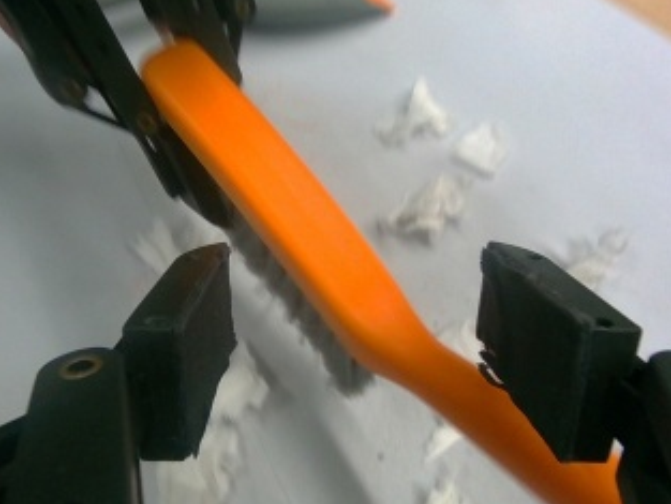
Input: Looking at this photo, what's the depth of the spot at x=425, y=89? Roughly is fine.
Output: 31 cm or so.
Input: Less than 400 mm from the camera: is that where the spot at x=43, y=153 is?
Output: Yes.
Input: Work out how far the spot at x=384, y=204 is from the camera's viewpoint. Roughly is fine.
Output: I'd estimate 28 cm.
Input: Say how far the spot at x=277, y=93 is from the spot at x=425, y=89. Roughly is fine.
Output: Just about 10 cm.
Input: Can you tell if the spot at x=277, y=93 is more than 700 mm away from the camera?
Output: No.
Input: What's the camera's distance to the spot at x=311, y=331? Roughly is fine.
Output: 24 cm or so.
